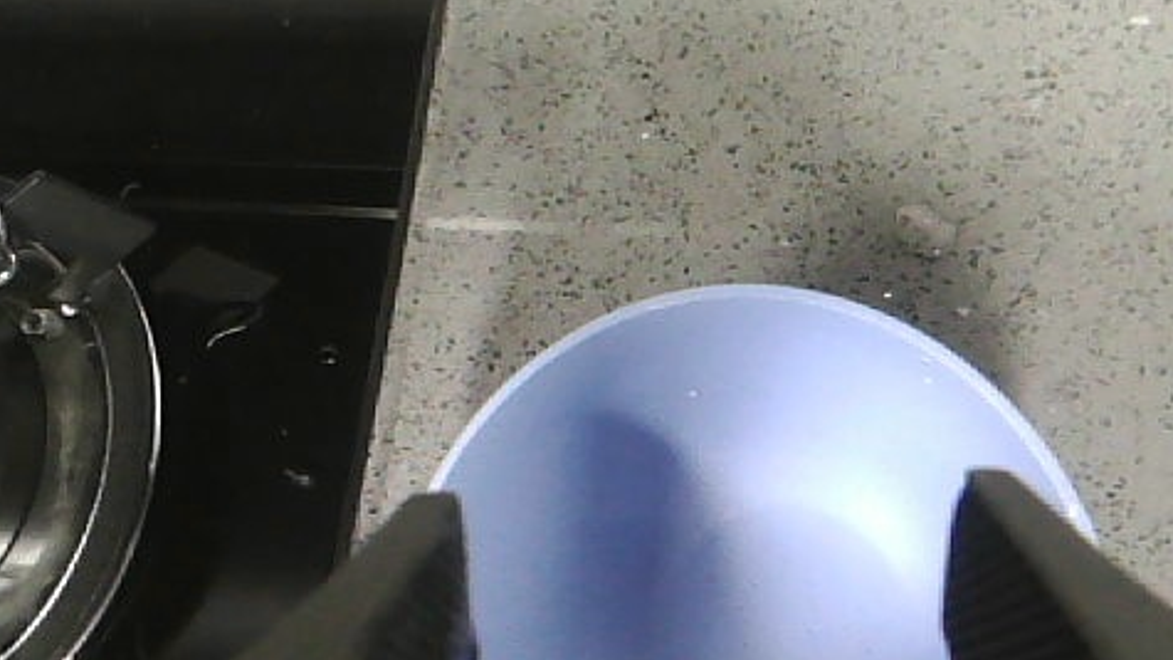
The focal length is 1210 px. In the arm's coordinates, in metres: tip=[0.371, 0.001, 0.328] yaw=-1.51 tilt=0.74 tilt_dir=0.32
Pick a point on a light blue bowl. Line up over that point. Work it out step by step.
Light blue bowl: at (712, 488)
Where the gripper would land: (899, 631)
Offset right in the picture ≈ -0.045 m
Offset up in the picture ≈ 0.036 m
Picture right, in the arm's axes = (cos(yaw), sin(yaw)) = (cos(-1.51), sin(-1.51)) = (0.061, -0.998)
Picture up, in the arm's axes = (-sin(yaw), cos(yaw)) = (0.998, 0.061)
Move = offset right × picture right + offset up × picture up = -0.045 × (0.061, -0.998) + 0.036 × (0.998, 0.061) = (0.033, 0.047) m
Goal = tip + move = (0.371, 0.001) + (0.033, 0.047) = (0.404, 0.048) m
Length of the move = √(0.033² + 0.047²) = 0.057 m
Lined up before moving (within 0.02 m)? 0.057 ≥ 0.02, so no
